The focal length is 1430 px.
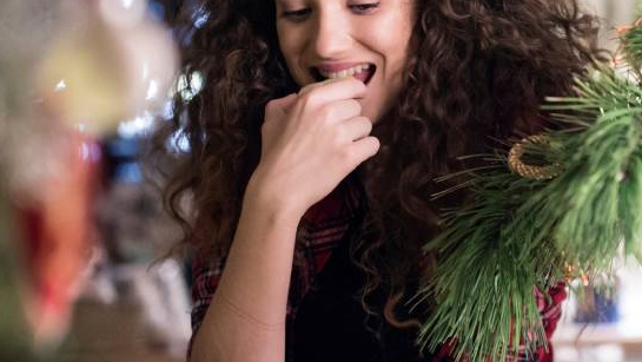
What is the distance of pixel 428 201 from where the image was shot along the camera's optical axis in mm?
1701

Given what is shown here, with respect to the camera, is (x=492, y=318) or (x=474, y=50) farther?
(x=474, y=50)

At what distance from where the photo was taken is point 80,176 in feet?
1.51

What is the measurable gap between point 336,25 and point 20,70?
4.03ft

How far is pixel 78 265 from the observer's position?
47 centimetres

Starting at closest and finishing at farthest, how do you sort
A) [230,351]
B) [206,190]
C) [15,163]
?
[15,163]
[230,351]
[206,190]

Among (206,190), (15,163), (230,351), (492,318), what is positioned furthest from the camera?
(206,190)

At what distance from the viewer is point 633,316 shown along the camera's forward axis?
4.02 m

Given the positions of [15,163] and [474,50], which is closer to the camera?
[15,163]

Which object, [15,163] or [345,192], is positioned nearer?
[15,163]

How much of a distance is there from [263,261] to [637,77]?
1.65ft

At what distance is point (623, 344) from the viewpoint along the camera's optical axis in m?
3.40

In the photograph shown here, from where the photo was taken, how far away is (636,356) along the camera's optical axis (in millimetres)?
3483

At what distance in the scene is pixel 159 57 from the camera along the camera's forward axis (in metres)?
0.47

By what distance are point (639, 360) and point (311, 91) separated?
218 centimetres

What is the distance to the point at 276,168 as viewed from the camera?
1528 millimetres

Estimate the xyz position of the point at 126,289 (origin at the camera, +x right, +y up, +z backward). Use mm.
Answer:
(-457, -255, -3391)

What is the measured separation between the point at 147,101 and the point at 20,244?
0.08 m

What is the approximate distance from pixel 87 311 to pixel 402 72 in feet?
4.20

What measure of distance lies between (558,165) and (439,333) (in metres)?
0.20

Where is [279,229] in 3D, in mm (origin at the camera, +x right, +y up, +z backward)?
(-43, -50, -1503)

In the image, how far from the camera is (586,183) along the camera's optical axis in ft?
3.44

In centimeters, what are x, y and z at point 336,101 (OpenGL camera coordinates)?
(2, 9, -155)
